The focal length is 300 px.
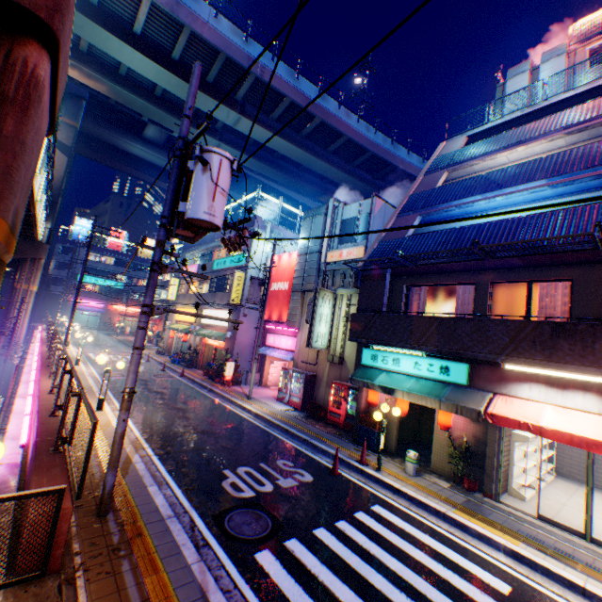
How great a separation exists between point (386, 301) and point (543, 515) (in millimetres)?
7739

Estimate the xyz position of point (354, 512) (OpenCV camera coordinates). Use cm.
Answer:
(139, 547, 782)

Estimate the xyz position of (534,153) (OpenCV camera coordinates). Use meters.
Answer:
(10.34, -6.55, 13.38)

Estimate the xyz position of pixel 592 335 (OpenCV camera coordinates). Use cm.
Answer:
(692, 83, 718)

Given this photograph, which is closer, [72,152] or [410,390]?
[410,390]

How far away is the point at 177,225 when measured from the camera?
6.72 metres

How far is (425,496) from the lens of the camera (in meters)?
8.85

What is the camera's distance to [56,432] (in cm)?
696

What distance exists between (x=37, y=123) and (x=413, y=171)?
3683 centimetres

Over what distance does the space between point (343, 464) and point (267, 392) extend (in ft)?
35.3

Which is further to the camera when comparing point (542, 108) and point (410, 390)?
point (542, 108)

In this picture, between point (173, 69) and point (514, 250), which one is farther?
point (173, 69)

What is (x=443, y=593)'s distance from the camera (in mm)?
5552

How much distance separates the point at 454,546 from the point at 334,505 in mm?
2856

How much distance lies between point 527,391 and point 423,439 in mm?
6980

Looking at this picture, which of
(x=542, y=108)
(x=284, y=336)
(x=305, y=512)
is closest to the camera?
(x=305, y=512)

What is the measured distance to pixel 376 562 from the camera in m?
6.07

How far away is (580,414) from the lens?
7772mm

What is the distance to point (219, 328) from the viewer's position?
2562 cm

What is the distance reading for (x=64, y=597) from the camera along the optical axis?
4.09 m

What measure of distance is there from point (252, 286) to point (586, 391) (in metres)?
14.7

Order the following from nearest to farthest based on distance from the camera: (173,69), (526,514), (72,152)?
(526,514), (173,69), (72,152)

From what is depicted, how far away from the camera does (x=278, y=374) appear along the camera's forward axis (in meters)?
23.1
